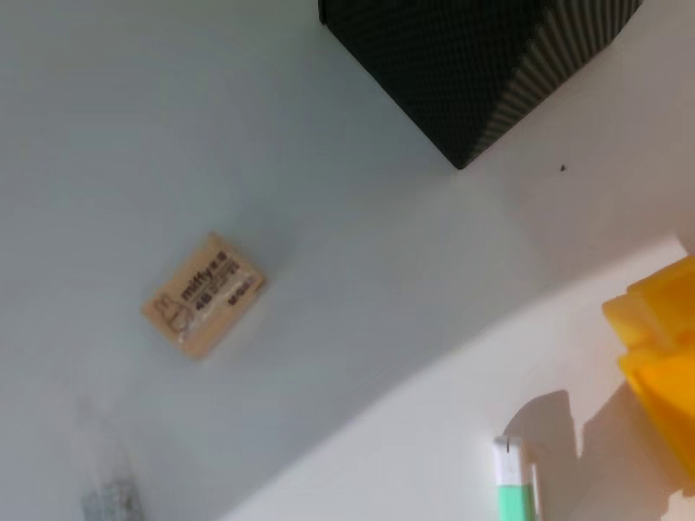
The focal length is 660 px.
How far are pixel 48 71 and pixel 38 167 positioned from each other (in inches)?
1.32

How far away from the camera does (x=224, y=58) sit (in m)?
0.22

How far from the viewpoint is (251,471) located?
0.628 ft

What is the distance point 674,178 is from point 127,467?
0.19 meters

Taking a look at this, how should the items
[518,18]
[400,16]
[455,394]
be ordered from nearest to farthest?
[518,18] → [400,16] → [455,394]

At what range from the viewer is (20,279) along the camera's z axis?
0.20 meters

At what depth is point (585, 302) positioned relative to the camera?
0.674 feet

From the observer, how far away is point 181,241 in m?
0.20

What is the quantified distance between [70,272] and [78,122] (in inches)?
1.95

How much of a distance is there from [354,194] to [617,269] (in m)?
0.09

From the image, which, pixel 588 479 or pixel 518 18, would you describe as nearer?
pixel 518 18

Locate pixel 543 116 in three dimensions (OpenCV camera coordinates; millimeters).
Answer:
(62, -48, 218)

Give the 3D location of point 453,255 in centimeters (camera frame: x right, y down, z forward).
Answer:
(3.1, -0.2, 20.7)

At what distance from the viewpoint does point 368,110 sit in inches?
8.53

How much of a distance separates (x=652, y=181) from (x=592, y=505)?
0.10 metres

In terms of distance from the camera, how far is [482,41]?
14.9cm

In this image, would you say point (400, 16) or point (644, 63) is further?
point (644, 63)

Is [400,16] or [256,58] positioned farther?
[256,58]

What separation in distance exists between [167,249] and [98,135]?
44mm

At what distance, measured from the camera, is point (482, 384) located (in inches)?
7.83

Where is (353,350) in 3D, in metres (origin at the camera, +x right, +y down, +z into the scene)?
(0.000, 0.027, 0.200)

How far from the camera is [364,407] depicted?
0.20m

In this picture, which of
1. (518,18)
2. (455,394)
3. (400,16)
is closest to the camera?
(518,18)
